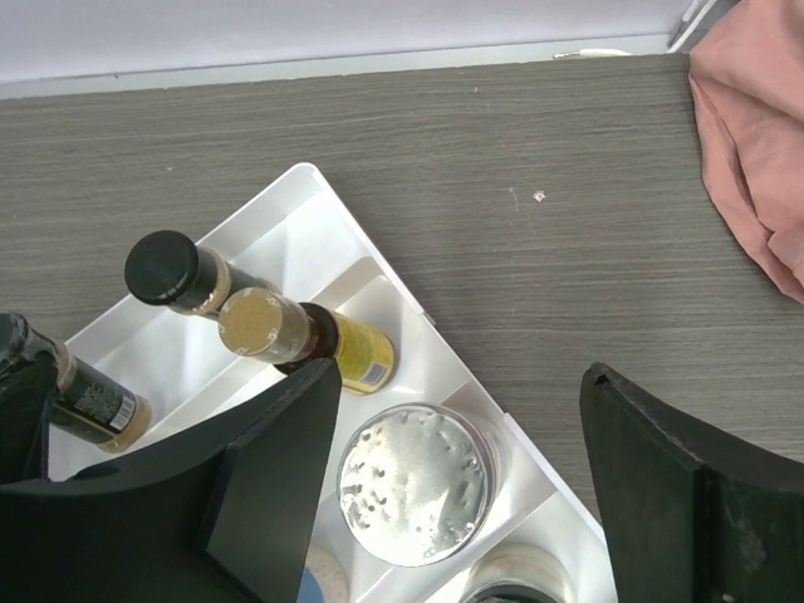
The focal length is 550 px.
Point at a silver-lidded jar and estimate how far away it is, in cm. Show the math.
Position in the image: (418, 464)
Edge pixels: (379, 556), (453, 409)
Size in pixels = √((453 - 379)² + (556 - 409)²) = 165 px
True size ≈ 5.8 cm
Depth = focal length · true size / size in pixels = 550 · 5.8 / 165 = 19.3 cm
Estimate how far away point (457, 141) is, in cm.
39.1
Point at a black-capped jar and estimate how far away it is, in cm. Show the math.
Position in the image: (177, 275)
Edge pixels: (180, 312), (213, 251)
Size in pixels = √((213 - 180)² + (312 - 251)²) = 69 px
True size ≈ 3.7 cm
Depth = focal length · true size / size in pixels = 550 · 3.7 / 69 = 29.5 cm
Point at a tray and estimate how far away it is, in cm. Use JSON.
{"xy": [297, 222], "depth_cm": 38.9}
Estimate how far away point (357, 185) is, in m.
0.394
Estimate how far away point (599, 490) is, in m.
0.128
